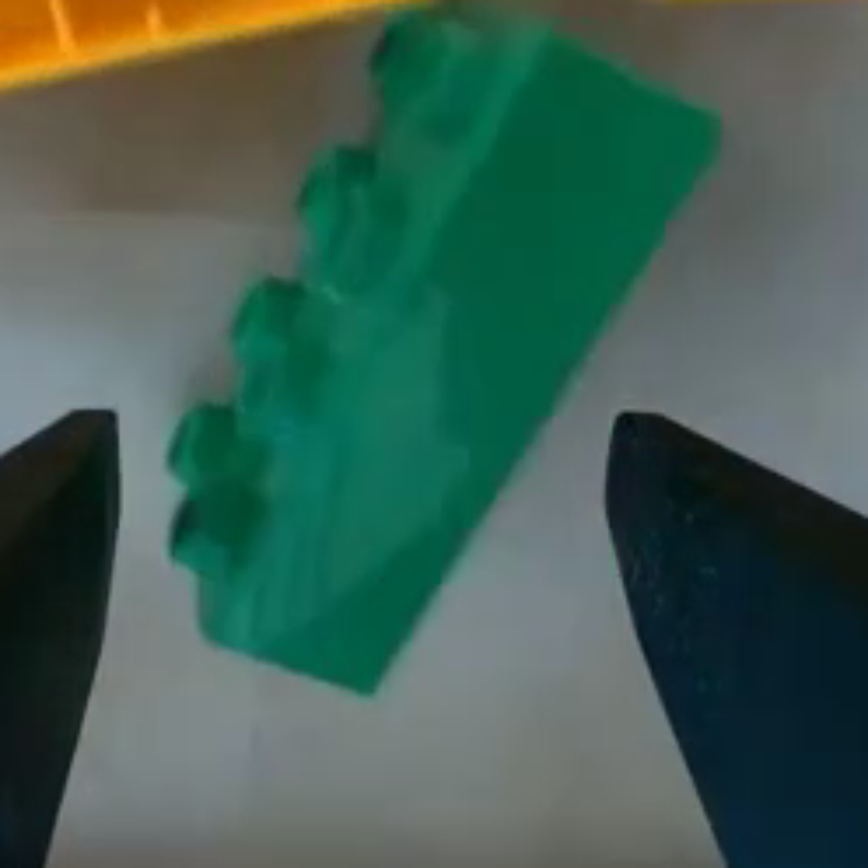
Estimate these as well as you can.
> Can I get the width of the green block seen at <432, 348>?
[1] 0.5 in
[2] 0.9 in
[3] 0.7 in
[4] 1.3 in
[4]
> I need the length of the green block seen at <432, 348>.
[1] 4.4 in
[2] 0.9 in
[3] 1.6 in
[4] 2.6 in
[4]
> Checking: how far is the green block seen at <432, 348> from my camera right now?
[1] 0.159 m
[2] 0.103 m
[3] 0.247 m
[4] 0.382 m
[2]
